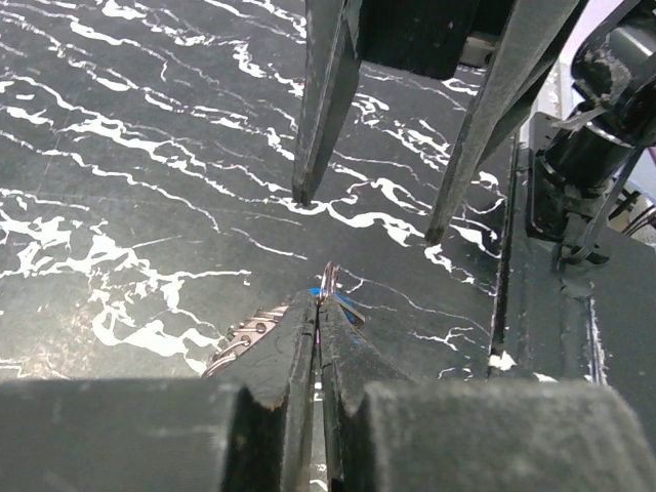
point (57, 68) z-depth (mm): 360
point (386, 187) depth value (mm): 357
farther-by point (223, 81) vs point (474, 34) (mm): 237
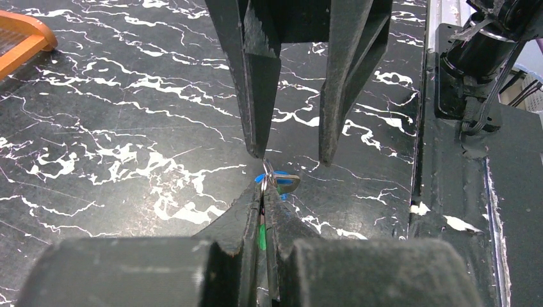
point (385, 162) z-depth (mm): 279
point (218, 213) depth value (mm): 242
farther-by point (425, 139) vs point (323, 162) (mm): 166
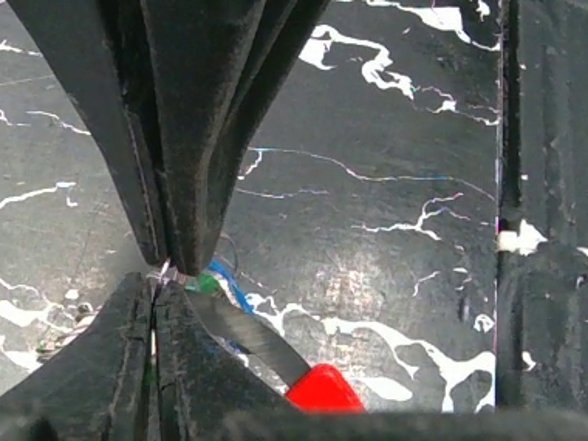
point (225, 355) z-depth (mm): 97
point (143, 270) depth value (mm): 230
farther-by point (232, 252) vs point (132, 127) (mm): 134
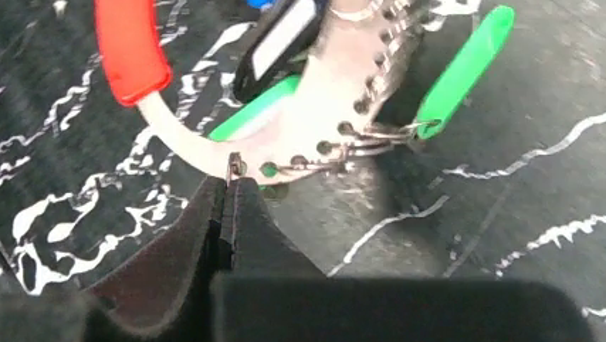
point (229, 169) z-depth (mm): 165
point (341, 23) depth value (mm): 173
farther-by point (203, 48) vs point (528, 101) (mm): 32
